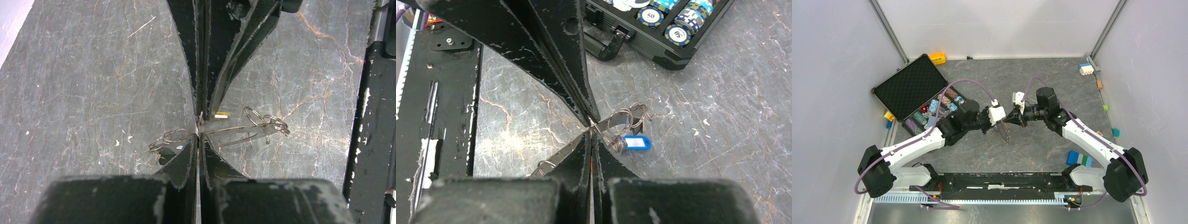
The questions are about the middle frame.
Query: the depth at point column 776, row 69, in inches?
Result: 15.1 in
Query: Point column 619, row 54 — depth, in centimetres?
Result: 39.3 cm
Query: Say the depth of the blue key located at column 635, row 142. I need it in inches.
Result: 12.6 in
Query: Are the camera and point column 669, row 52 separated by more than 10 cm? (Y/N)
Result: Y
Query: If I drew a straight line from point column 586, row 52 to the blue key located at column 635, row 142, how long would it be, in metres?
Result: 0.179 m
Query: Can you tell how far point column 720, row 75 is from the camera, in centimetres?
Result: 38.0 cm
